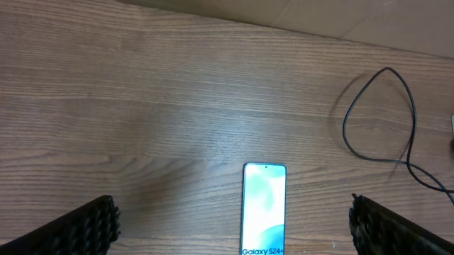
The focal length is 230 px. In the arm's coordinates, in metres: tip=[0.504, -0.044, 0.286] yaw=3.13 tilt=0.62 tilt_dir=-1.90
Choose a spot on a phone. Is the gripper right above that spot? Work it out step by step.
Phone: at (265, 176)
Going straight down, the gripper lands at: (187, 169)
Gap right in the picture: about 0.130 m
Gap up in the picture: about -0.009 m
Picture right, in the arm's axes = (cos(yaw), sin(yaw)) = (cos(3.13), sin(3.13)) = (-1.000, 0.012)
Picture up, in the arm's axes = (-sin(yaw), cos(yaw)) = (-0.012, -1.000)
Move = gap right * picture right + gap up * picture up = 0.130 * (-1.000, 0.012) + (-0.009) * (-0.012, -1.000) = (-0.130, 0.011) m
Goal = tip + move = (0.504, -0.044) + (-0.130, 0.011) = (0.374, -0.033) m
Length of the move = sqrt((-0.130)^2 + 0.011^2) = 0.130 m
Lined up (within 0.02 m)? 0.130 >= 0.02, so no
